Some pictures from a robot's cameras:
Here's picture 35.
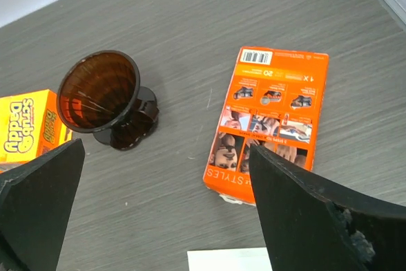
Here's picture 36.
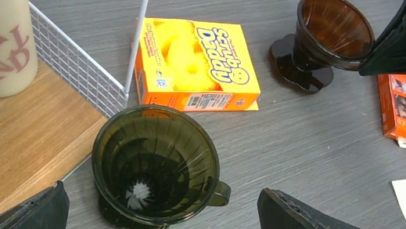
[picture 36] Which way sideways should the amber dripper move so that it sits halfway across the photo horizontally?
left
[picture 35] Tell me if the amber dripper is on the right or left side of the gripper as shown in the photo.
left
